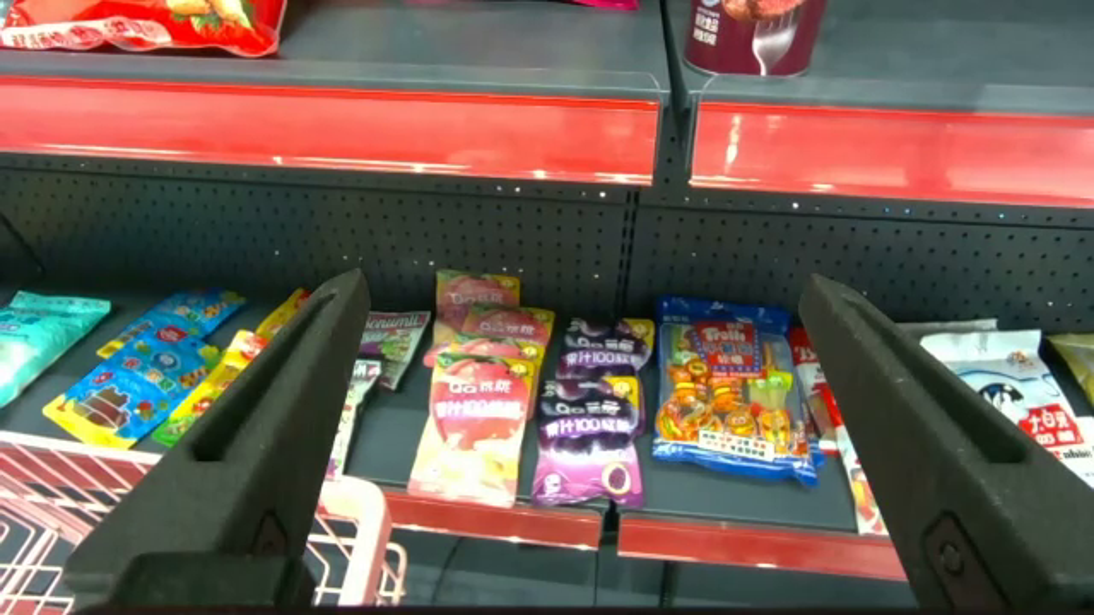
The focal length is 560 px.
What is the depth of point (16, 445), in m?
0.37
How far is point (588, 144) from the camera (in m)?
0.27
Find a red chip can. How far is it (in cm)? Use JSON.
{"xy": [749, 35], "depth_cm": 26.7}
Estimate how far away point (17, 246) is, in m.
0.80
